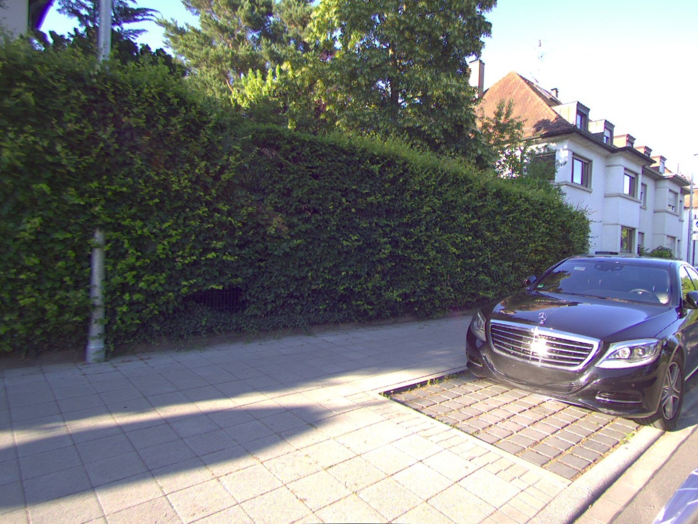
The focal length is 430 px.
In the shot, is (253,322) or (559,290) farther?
(253,322)

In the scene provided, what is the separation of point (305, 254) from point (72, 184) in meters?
3.00

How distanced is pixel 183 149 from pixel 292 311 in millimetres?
2709

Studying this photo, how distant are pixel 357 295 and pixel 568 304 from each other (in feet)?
11.7

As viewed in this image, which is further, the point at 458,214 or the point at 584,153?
the point at 584,153

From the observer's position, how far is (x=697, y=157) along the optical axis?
74.1ft

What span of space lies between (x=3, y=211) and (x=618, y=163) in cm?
2555

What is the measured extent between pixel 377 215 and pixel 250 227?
7.28ft

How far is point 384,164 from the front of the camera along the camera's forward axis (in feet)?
23.5

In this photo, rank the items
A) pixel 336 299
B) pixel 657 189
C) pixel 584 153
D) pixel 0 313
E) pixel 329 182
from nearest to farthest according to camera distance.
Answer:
pixel 0 313 → pixel 329 182 → pixel 336 299 → pixel 584 153 → pixel 657 189

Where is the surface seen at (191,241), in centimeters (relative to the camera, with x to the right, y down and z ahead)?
(-191, -24, 530)

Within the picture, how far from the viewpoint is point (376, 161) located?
7.01 m

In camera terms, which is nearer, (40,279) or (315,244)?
(40,279)

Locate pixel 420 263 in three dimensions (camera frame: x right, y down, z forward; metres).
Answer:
(1.29, 0.04, 7.76)

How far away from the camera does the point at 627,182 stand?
22588 millimetres

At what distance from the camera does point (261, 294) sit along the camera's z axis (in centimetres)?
609

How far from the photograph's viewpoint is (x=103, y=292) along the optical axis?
4772 mm

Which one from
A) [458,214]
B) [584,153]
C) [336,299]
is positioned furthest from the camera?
[584,153]

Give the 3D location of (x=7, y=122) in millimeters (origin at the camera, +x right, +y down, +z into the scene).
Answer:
(-3142, -1239, 4035)

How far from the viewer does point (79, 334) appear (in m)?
4.71

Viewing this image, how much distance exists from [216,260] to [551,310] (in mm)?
3901

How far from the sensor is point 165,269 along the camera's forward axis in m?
5.19

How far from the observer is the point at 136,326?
16.5 ft
